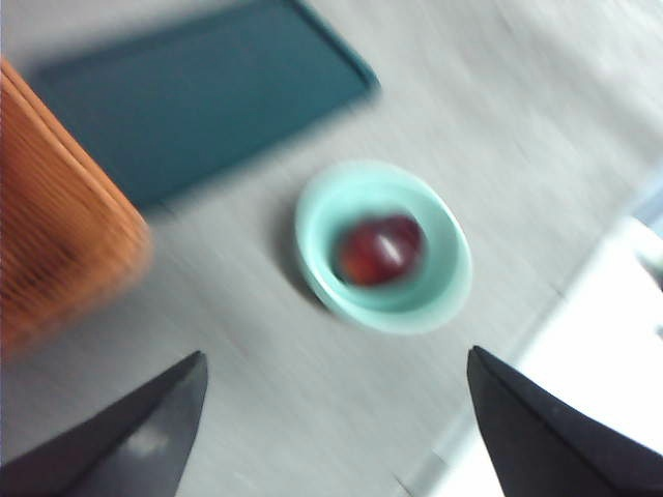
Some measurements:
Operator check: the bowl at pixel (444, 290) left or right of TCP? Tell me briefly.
For the bowl at pixel (444, 290), it's right.
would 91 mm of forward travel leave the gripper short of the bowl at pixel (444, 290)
Yes
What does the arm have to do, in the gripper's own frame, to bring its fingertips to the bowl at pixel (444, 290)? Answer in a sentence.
Move the gripper 71 mm right, 68 mm down and 187 mm forward.
